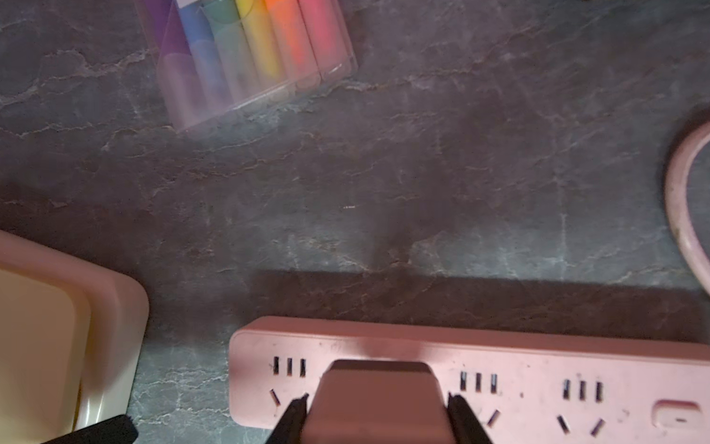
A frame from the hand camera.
Does the marker box at column 244, row 35 appear deeper in the image than the pale two-port USB charger at column 377, row 426? (Y/N) Answer: Y.
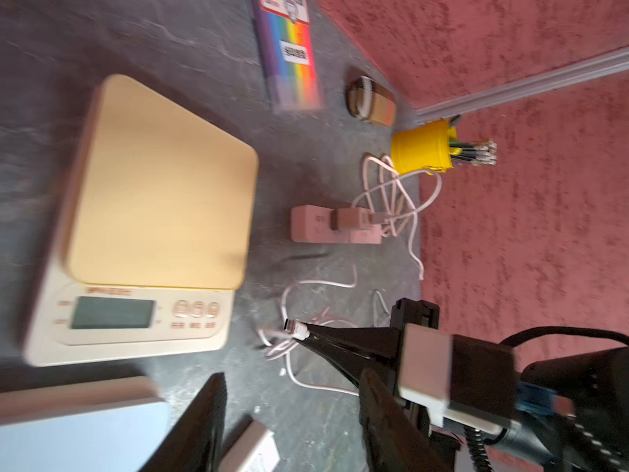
Does the tan-topped scale at column 163, row 184 appear deeper in the image than the power strip at column 327, row 229? (Y/N) Answer: N.
